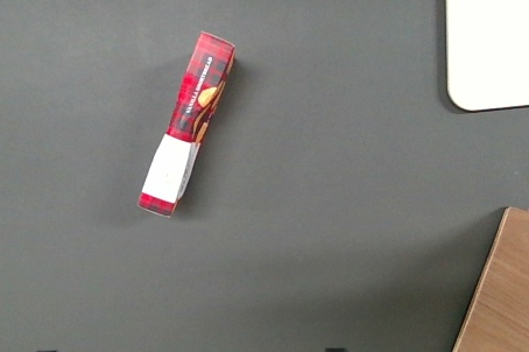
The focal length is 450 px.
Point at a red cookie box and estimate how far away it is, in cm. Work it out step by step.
Position in the image: (188, 125)
Opposite edges: (154, 212), (220, 39)
Apparent span = sqrt((220 - 154)^2 + (212 - 39)^2) = 185 px
Actual span: about 20.8 cm
Distance = focal length * actual span / apparent span = 450 * 20.8 / 185 = 50.6 cm
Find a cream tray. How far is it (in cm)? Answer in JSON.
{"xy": [522, 15], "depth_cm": 58.2}
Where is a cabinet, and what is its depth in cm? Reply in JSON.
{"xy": [528, 342], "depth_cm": 53.4}
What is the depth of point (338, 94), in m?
0.601
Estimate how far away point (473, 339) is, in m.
0.622
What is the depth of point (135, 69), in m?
0.595
